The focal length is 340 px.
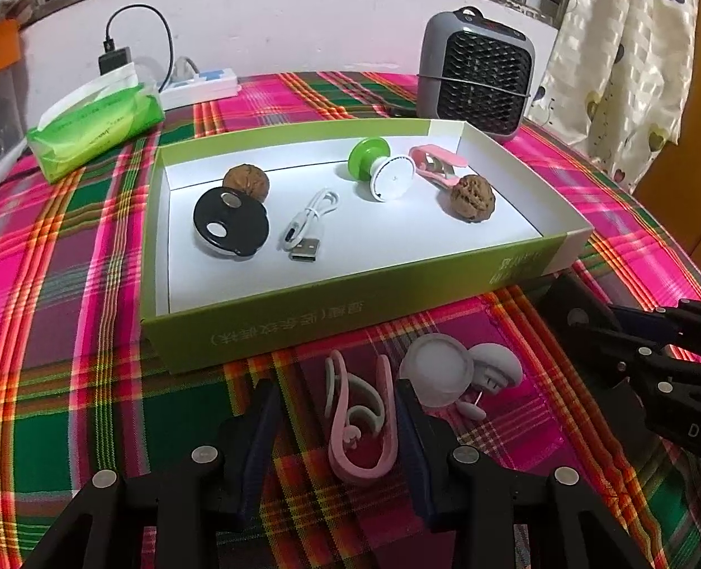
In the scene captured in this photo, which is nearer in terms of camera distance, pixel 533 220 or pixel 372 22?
pixel 533 220

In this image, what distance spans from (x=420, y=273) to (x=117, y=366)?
133 mm

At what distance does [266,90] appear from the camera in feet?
1.27

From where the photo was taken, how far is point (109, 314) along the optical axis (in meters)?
0.14

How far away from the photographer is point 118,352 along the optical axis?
0.410 feet

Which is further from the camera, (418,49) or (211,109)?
(418,49)

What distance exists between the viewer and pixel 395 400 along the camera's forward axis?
110 millimetres

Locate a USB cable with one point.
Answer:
(307, 224)

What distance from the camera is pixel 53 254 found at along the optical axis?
6.30 inches

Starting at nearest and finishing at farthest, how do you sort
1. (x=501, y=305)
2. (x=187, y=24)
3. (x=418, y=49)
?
(x=501, y=305) < (x=187, y=24) < (x=418, y=49)

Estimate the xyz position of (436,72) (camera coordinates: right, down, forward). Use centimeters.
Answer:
(8.0, -19.4, 26.6)

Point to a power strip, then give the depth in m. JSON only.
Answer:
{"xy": [200, 84], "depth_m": 0.334}

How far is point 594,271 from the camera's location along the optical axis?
0.666ft

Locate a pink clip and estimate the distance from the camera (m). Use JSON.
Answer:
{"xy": [438, 162], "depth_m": 0.227}

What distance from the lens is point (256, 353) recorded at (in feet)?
0.43

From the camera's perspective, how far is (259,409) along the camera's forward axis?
96 mm

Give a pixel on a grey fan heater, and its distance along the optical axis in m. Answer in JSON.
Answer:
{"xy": [477, 81], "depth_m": 0.268}

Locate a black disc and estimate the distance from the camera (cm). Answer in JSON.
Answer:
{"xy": [231, 226], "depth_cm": 16.0}

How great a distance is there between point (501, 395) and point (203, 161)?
21.8 cm

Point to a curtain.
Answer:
(631, 45)

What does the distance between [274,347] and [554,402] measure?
0.13 meters

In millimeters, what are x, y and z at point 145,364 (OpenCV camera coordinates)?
(-86, 33, 123)

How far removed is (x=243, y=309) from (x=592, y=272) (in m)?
0.23
